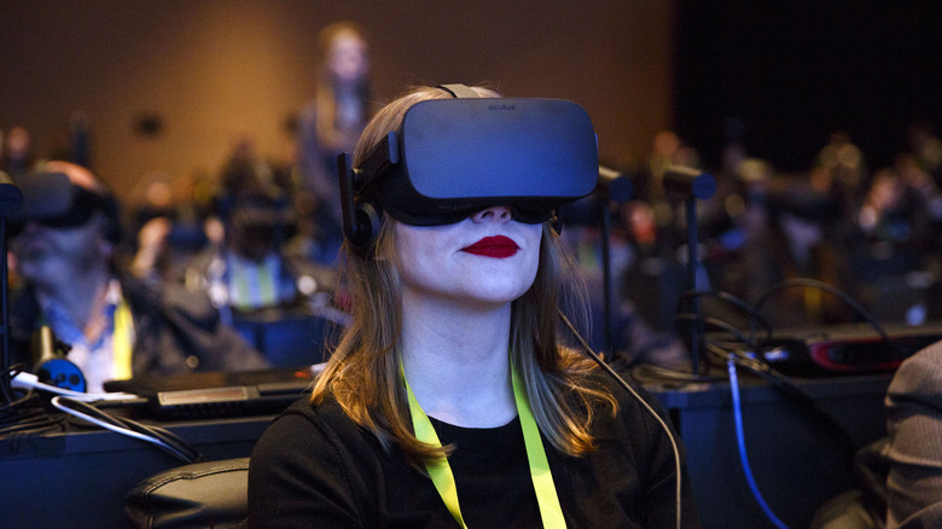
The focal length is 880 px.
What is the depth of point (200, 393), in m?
1.339
